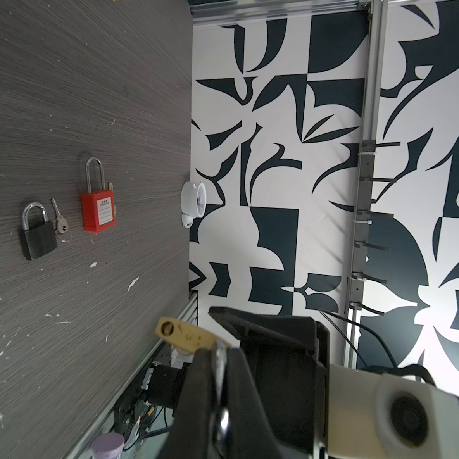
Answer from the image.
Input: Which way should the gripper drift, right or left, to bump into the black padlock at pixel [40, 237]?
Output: left
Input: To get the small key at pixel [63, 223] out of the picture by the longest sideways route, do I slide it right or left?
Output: right
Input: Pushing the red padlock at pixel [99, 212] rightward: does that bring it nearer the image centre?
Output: yes
